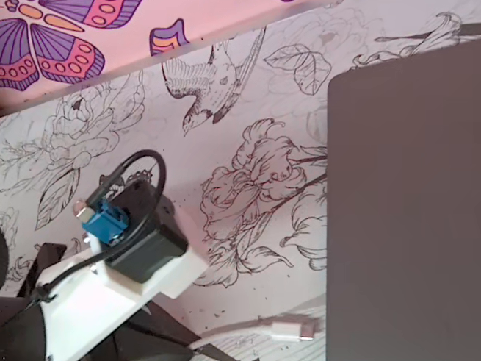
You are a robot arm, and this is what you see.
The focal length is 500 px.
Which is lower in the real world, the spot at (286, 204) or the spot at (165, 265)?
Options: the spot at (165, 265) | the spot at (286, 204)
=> the spot at (286, 204)
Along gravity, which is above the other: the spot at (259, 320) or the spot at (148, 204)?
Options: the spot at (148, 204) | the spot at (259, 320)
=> the spot at (148, 204)
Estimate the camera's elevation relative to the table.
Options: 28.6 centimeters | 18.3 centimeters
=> 28.6 centimeters
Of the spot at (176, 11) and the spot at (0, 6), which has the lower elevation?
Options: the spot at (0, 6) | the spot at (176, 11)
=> the spot at (176, 11)
